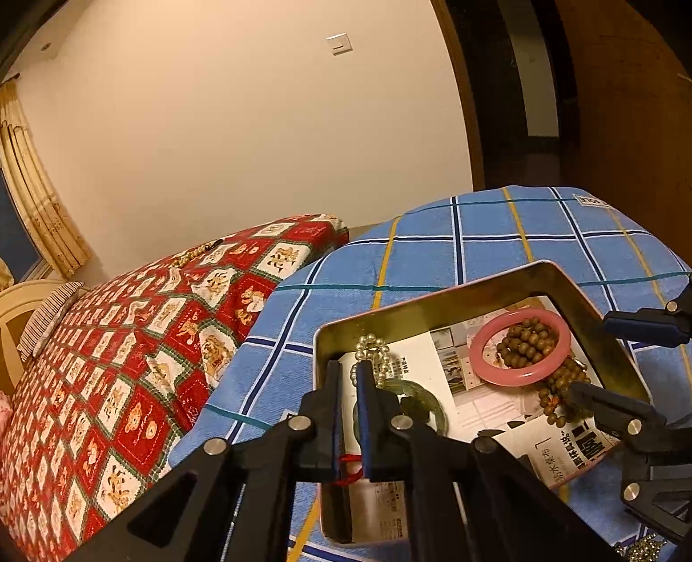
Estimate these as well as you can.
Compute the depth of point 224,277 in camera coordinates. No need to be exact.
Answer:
40 cm
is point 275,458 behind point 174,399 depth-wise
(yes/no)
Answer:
no
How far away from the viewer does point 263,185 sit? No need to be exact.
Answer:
135 cm
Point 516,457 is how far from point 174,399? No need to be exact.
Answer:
31 cm
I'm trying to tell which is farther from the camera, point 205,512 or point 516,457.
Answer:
point 516,457
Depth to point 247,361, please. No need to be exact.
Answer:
23 cm
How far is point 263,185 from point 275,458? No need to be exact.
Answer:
147 cm
